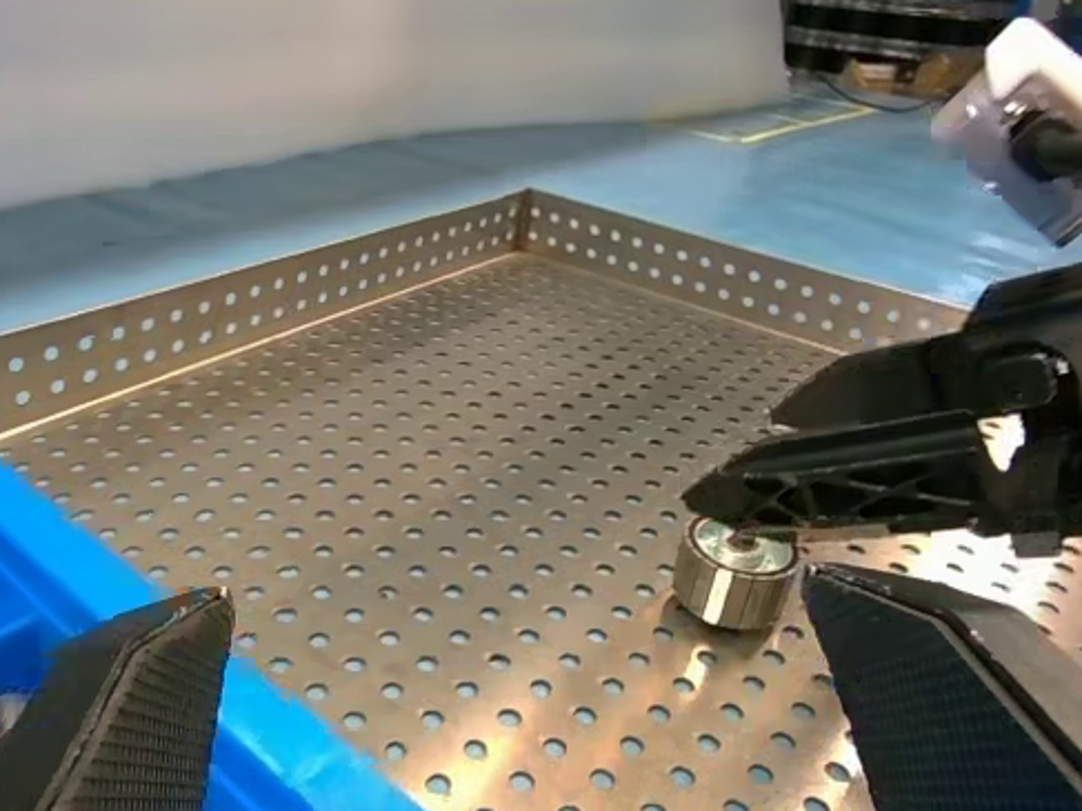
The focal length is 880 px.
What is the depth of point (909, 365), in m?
0.24
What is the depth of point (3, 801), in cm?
6.3
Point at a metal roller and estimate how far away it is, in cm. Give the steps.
Location: (732, 578)
Edges: (675, 560), (788, 595)
Size in pixels = √((788 − 675)² + (595 − 560)²) = 118 px
True size ≈ 3.4 cm
Depth = focal length × true size / size in pixels = 880 × 3.4 / 118 = 25.4 cm
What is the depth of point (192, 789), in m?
0.09
